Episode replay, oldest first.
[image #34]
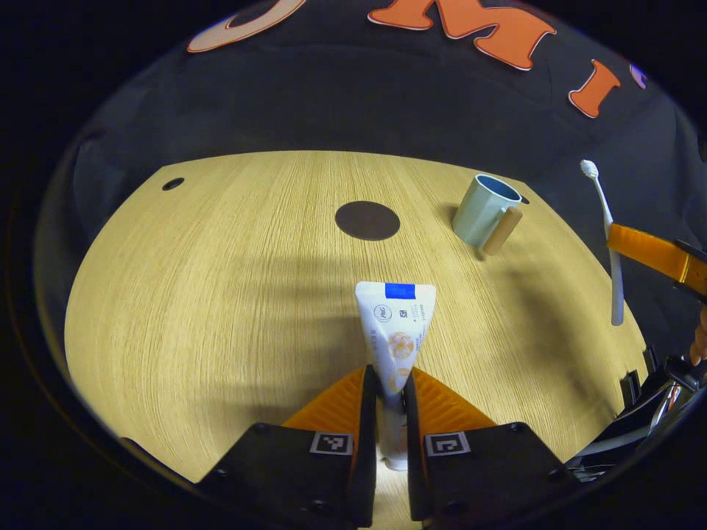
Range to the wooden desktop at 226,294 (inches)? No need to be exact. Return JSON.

{"value_in": 10}

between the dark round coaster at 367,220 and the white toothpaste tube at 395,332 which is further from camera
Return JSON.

{"value": "dark round coaster"}

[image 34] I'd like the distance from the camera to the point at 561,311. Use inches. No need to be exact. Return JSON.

{"value_in": 11}

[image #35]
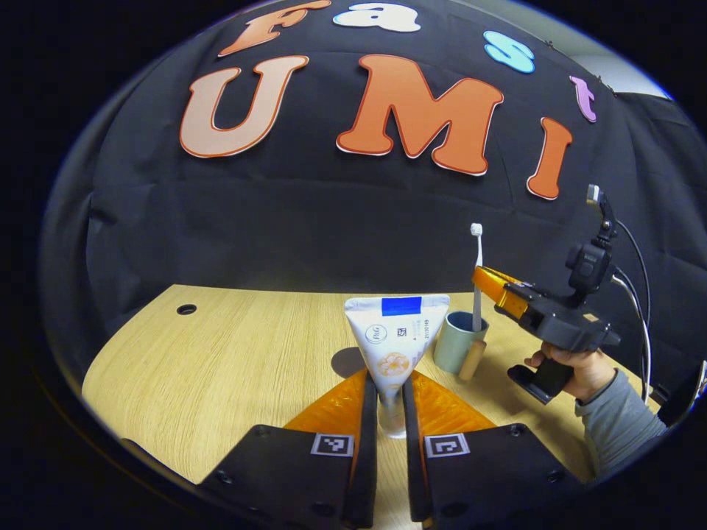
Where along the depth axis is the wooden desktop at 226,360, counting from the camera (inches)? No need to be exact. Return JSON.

{"value_in": 14}

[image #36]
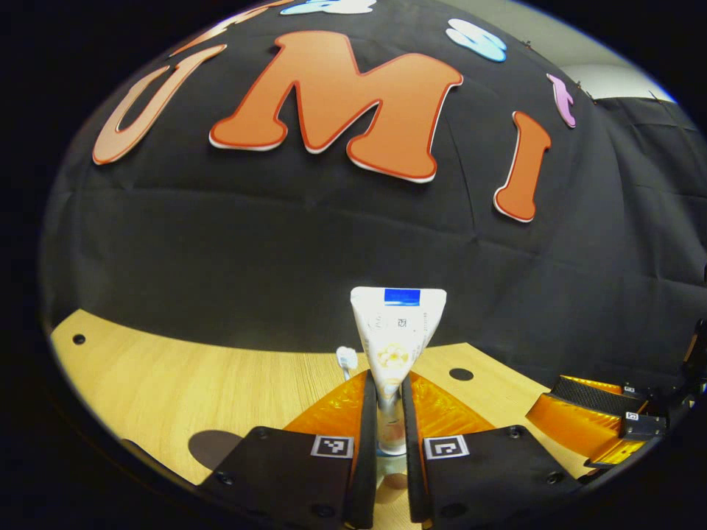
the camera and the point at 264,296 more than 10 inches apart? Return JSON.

{"value": true}

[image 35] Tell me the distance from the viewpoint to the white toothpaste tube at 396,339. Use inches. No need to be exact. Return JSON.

{"value_in": 4}

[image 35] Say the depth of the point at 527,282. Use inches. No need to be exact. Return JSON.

{"value_in": 25}

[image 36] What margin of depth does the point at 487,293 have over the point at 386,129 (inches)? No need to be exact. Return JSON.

{"value_in": 7}

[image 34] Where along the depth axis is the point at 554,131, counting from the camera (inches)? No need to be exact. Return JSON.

{"value_in": 13}

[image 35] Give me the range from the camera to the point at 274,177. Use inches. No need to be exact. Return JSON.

{"value_in": 19}

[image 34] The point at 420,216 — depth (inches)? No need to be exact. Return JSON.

{"value_in": 16}

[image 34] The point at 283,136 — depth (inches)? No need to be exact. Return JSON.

{"value_in": 19}

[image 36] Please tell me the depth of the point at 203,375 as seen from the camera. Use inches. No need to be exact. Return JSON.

{"value_in": 13}

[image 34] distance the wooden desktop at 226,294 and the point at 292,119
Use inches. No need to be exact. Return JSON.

{"value_in": 18}

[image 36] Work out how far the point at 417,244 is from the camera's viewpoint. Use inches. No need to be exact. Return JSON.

{"value_in": 16}

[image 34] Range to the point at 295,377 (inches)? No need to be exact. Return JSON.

{"value_in": 8}

